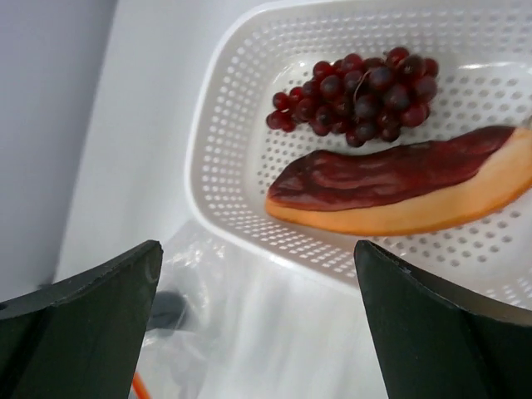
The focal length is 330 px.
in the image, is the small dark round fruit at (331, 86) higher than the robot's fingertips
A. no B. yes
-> B.
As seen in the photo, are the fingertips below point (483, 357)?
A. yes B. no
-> B.
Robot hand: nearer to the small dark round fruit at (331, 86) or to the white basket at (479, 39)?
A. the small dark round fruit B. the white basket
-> A.
